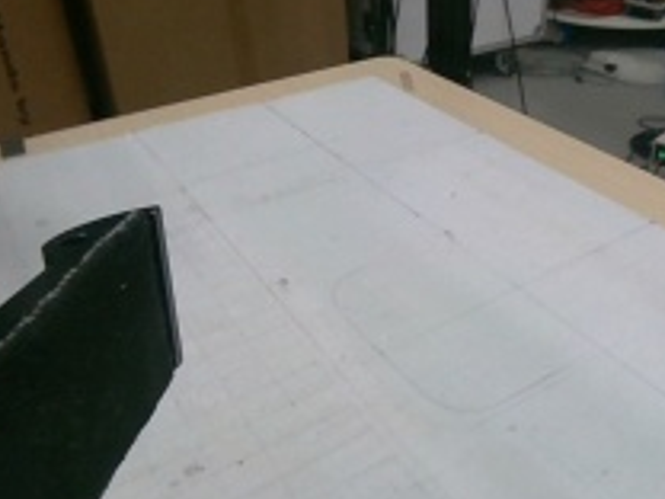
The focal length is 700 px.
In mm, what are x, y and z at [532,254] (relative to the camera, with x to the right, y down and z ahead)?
(134, 3, 454)

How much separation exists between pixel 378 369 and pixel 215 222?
0.204 metres

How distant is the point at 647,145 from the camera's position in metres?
1.918

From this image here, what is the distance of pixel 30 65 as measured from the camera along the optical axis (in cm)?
170.9

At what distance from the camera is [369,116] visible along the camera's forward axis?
670 mm

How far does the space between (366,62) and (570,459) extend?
63.7 centimetres

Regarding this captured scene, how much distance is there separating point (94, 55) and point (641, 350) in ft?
5.902

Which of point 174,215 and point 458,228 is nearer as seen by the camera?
point 458,228

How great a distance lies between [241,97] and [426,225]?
1.132 feet

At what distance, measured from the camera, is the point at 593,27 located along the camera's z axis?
114.35 inches

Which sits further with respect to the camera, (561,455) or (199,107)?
(199,107)

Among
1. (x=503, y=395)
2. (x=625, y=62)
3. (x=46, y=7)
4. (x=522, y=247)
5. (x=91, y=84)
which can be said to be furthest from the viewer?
(x=625, y=62)

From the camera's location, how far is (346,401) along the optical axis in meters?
0.361

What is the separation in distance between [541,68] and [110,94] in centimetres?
164.6

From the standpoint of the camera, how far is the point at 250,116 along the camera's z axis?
690mm

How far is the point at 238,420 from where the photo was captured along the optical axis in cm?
35.9

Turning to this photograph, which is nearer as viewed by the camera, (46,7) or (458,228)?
(458,228)

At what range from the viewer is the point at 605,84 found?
2.483 m

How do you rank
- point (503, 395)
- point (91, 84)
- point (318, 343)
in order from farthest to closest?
point (91, 84)
point (318, 343)
point (503, 395)

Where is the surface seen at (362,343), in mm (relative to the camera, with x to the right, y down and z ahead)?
(18, 53, 397)

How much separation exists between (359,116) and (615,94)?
80.53 inches

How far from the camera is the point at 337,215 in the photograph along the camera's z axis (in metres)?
0.517

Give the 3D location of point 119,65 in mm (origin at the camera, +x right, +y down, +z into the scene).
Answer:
(-553, -488, 1898)
